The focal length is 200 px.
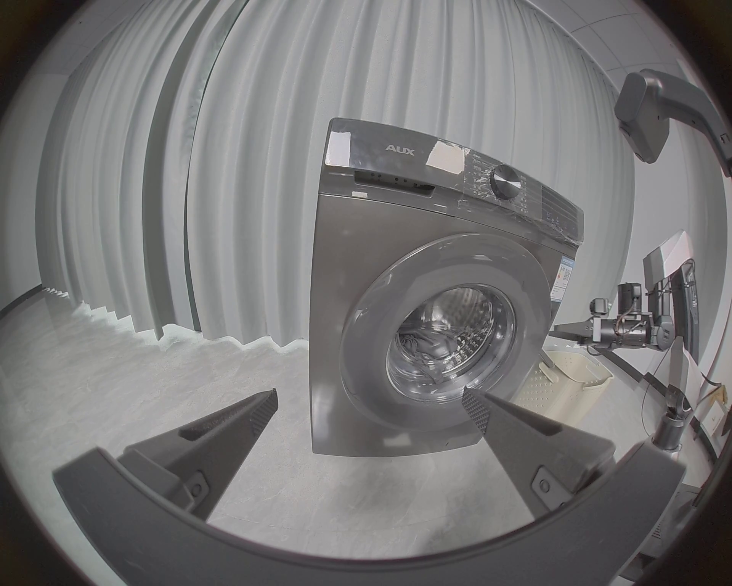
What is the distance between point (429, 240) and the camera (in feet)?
1.011

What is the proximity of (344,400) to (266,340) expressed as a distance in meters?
0.812

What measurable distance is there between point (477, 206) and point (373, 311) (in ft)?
0.799

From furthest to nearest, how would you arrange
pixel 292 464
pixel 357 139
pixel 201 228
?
1. pixel 201 228
2. pixel 292 464
3. pixel 357 139

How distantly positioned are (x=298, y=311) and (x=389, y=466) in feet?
2.627

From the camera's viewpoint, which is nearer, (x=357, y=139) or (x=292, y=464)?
(x=357, y=139)

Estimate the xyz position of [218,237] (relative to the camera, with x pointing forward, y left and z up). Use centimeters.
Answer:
(78.8, 69.0, 26.0)

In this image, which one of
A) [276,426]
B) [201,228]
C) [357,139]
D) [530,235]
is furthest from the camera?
[201,228]

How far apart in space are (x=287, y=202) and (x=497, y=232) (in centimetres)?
78.5

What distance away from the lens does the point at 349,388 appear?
1.196 ft

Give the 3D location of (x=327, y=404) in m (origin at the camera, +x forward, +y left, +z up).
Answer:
(0.424, 0.088, -0.263)

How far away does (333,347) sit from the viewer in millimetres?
368

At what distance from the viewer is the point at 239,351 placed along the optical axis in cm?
91.8

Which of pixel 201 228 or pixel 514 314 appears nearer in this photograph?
pixel 514 314

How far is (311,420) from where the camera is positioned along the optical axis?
0.448 metres

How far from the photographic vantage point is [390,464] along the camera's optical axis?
52.6 centimetres

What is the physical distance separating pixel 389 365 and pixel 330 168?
34.4 cm

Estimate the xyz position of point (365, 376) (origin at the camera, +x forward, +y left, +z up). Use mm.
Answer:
(351, -1, -154)

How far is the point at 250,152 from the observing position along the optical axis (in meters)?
0.671

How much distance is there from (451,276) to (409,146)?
0.220m

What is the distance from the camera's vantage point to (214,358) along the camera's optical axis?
2.720ft

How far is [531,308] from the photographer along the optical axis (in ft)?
1.240

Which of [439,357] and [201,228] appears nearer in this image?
[439,357]
